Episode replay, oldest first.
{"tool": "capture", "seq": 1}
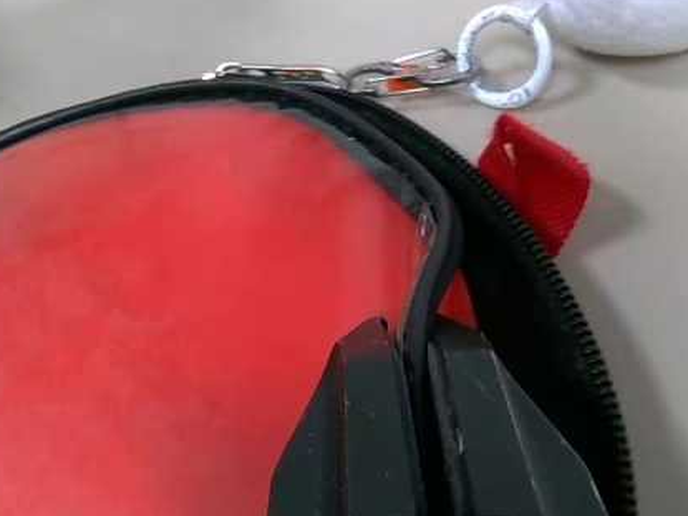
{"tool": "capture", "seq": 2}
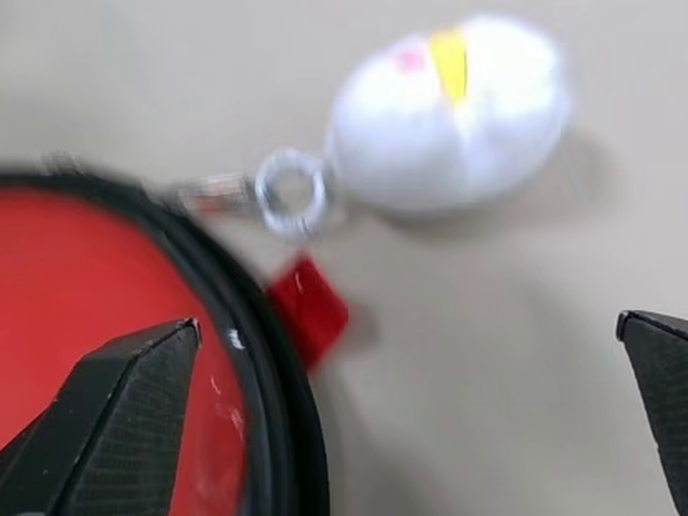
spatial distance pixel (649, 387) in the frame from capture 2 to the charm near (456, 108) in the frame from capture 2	8.9 cm
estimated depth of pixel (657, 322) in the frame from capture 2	9.5 cm
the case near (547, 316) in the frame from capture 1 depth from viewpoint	9.9 cm
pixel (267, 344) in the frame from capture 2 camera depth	15.2 cm
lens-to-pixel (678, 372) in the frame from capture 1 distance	10.9 cm
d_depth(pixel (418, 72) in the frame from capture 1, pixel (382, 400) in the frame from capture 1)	9.0 cm
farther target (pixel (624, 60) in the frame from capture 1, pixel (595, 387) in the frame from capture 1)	Pixel (624, 60) in the frame from capture 1
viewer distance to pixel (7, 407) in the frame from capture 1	11.2 cm
